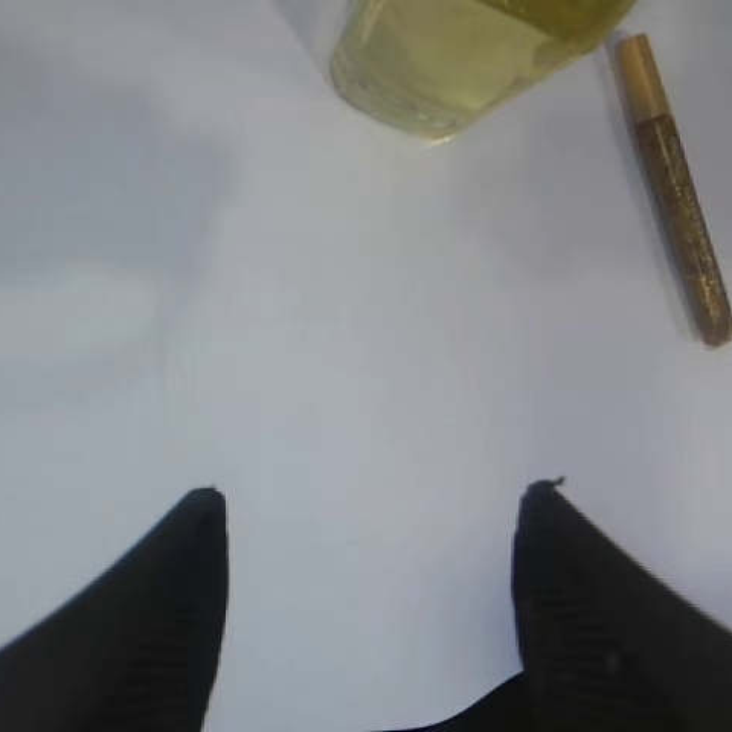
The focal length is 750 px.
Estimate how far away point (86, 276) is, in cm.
27.1
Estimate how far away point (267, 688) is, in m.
0.297
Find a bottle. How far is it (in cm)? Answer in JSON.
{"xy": [458, 52], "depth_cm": 19.3}
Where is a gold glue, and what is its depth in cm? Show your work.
Position in the image: (677, 189)
Opposite edges: (627, 38), (720, 346)
Size in pixels = √((720 − 627)² + (346 − 38)²) = 322 px
Actual size ≈ 13.0 cm
Depth = focal length × actual size ÷ size in pixels = 750 × 13.0 ÷ 322 = 30.3 cm
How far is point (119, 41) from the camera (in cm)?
26.7
